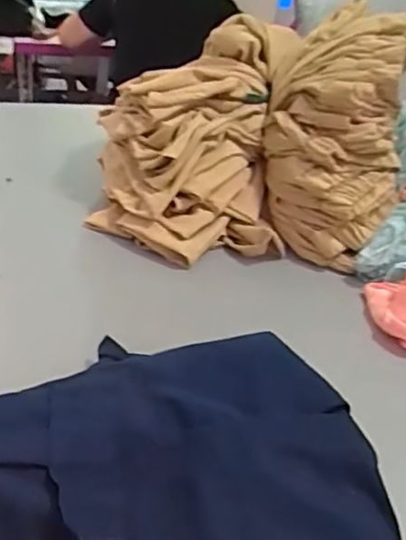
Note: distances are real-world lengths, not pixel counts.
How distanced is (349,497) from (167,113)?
63.1 centimetres

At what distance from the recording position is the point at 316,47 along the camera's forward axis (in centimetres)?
96.5

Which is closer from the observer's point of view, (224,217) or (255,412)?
(255,412)

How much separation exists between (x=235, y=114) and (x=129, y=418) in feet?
1.853

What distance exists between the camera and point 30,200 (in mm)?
1025

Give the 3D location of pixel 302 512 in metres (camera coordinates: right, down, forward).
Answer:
(0.077, 0.189, 0.462)

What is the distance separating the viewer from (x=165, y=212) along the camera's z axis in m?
0.895

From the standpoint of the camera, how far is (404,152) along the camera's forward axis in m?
1.056

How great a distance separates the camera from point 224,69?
955mm

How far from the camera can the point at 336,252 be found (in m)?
0.885

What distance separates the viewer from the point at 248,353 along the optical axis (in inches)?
23.37

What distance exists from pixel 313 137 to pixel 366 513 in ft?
1.867

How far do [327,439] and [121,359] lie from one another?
242mm

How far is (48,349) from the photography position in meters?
0.926

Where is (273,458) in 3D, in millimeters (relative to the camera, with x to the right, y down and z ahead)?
(59, 158, 497)

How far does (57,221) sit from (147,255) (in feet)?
0.589

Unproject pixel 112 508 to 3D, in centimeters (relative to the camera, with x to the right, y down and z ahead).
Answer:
(-7.5, 19.8, 48.2)

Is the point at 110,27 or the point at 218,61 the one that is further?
the point at 110,27

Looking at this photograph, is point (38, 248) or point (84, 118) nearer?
point (38, 248)

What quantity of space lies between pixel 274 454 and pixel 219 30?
77.1cm

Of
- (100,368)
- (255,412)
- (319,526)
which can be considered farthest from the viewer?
(100,368)

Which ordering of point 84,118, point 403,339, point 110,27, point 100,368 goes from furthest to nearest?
point 110,27 > point 84,118 > point 403,339 > point 100,368

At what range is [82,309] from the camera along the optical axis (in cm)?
91.7
